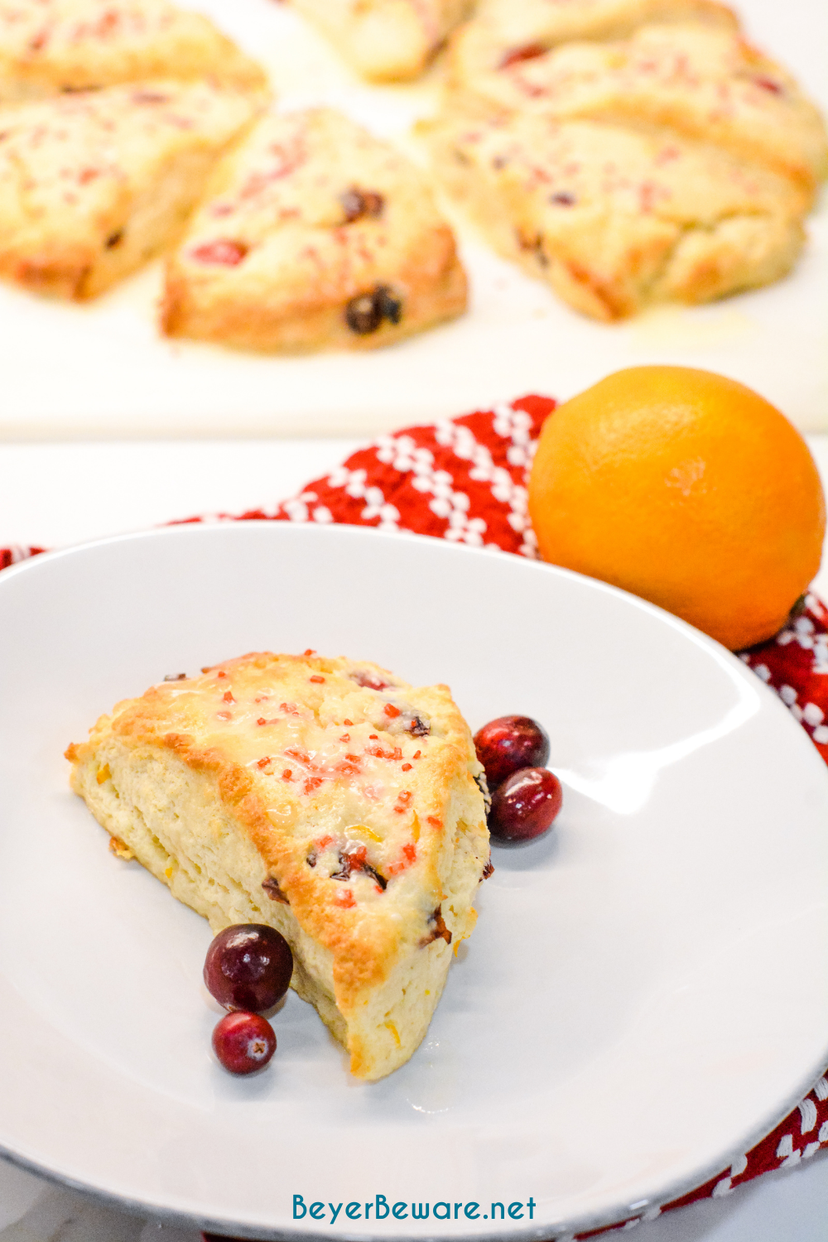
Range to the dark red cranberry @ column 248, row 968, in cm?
33.9 cm
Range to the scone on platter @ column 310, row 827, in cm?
35.2 cm
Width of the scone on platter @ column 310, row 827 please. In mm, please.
84 mm
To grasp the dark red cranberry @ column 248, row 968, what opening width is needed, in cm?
1.8 cm
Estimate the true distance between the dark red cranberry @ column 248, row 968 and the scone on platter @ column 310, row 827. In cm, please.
3.1 cm
